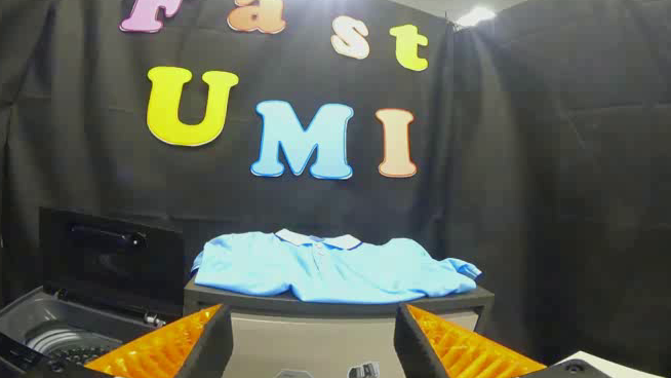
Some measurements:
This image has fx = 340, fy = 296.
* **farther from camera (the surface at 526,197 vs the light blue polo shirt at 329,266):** The surface at 526,197
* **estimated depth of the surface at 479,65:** 127.3 centimetres
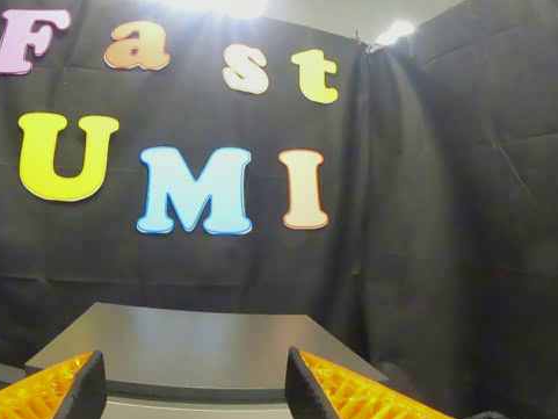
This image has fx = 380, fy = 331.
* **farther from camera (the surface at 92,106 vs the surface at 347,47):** The surface at 347,47
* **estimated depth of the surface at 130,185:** 111.2 centimetres
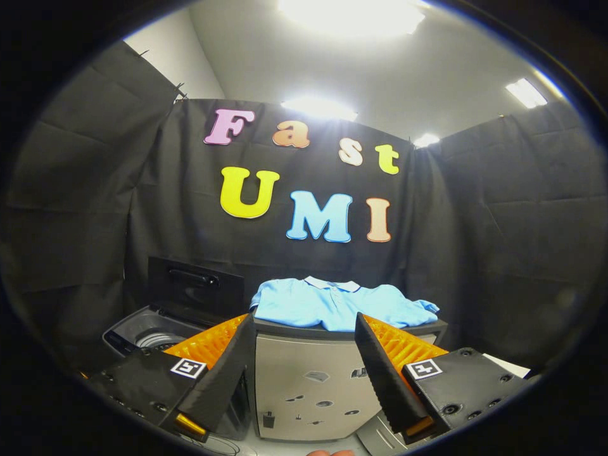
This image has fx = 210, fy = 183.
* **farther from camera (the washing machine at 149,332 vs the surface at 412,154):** The surface at 412,154
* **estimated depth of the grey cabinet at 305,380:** 26.9 centimetres
